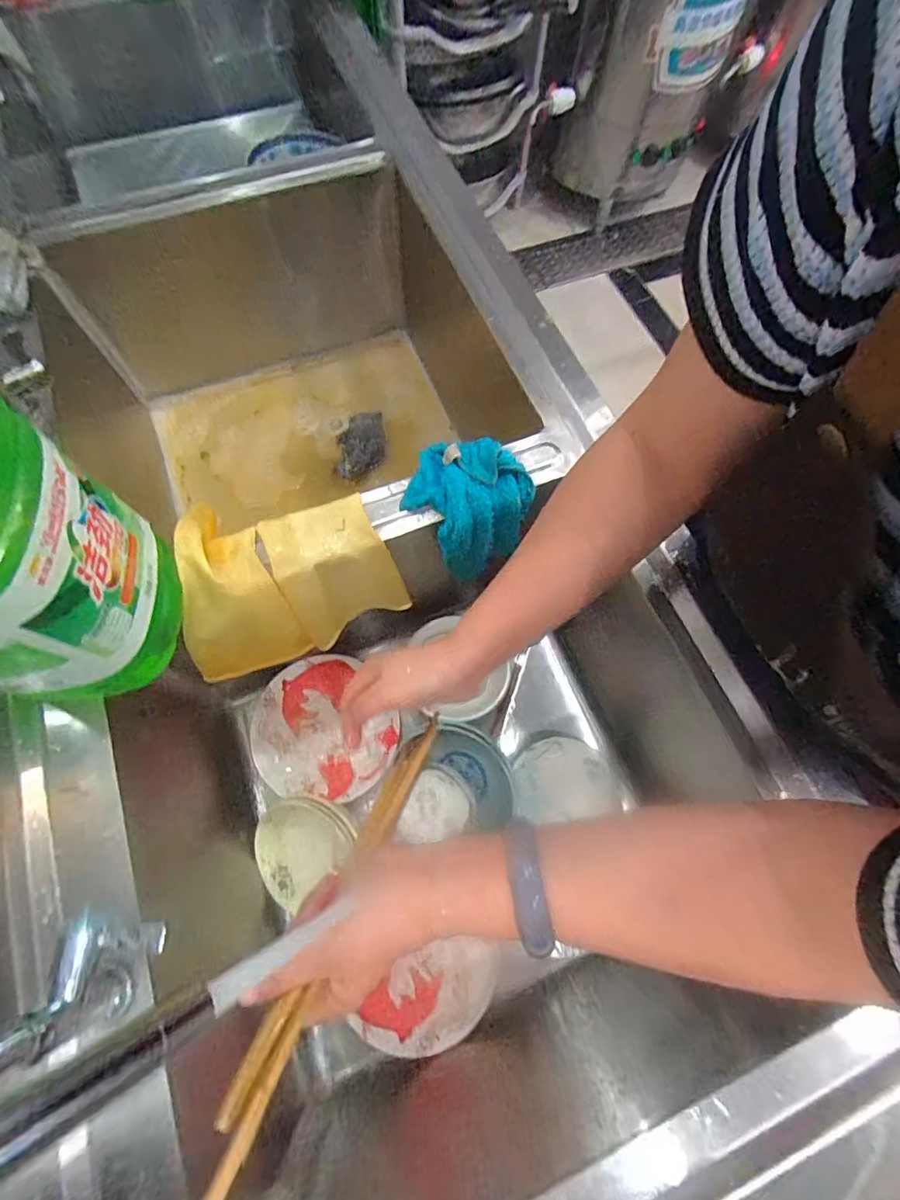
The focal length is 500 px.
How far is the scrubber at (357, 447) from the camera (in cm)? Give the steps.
Endpoints: (360, 412), (360, 482)
True size ≈ 11.7 cm
Size in the image = 482 − 412 = 70 px
Distance from the camera = focal length × true size ÷ size in the image = 500 × 11.7 ÷ 70 = 83.6 cm
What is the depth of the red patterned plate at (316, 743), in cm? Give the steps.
Endpoints: (249, 729), (401, 729)
True size ≈ 21.0 cm
Size in the image = 401 − 249 = 152 px
Distance from the camera = focal length × true size ÷ size in the image = 500 × 21.0 ÷ 152 = 69.1 cm
